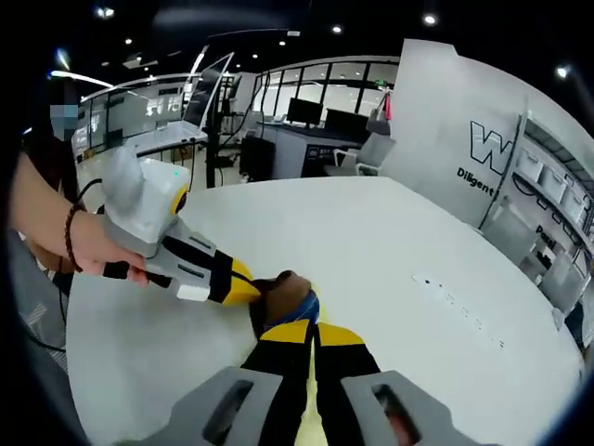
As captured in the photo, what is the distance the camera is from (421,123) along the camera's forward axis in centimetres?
187.8

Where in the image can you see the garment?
(290, 299)

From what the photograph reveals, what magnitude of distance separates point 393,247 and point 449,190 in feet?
7.38

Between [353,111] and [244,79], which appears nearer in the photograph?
[353,111]

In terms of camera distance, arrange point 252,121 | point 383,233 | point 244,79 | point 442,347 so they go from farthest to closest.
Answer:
point 244,79
point 252,121
point 383,233
point 442,347

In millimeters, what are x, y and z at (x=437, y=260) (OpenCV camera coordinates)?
(295, 63, 375)

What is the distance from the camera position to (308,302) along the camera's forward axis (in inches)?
5.25

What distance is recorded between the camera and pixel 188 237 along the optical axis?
0.18 metres

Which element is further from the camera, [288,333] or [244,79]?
[244,79]

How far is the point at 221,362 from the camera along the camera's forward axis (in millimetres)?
149

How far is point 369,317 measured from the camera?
0.23 m

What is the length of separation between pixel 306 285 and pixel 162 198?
5.03 inches

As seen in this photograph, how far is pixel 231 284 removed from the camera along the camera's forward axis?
0.18 metres

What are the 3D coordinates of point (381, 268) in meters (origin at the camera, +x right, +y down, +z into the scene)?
(0.128, 0.061, 0.322)

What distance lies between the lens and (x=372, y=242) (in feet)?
1.26

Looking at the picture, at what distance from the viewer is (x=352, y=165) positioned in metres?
2.09

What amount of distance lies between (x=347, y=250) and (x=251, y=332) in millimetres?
220

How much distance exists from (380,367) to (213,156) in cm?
76.0
